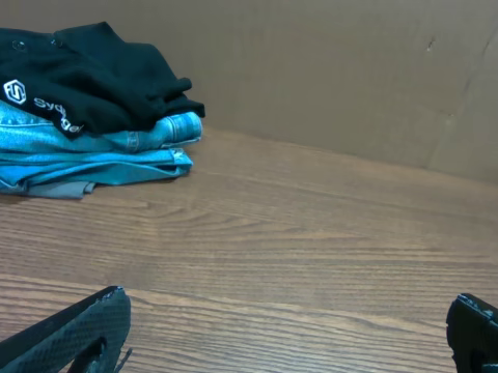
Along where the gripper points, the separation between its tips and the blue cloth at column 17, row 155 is 8.9 inches.
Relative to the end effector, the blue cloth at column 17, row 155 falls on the left.
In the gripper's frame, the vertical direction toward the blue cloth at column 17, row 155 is down.
